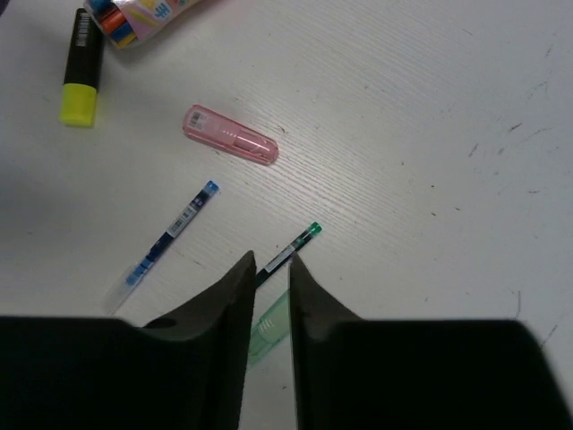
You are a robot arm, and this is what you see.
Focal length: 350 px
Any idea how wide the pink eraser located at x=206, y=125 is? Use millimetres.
26 mm
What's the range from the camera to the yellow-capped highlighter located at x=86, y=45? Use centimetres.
Roughly 30.7 cm.
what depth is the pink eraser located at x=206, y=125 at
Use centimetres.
The pink eraser located at x=206, y=125 sits about 30.0 cm away.
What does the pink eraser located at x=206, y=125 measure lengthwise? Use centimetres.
Around 8.6 cm, longest side.
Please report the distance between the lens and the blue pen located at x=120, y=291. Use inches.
11.8 in, roughly.
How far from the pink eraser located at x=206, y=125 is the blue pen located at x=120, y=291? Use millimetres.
I get 160 mm.
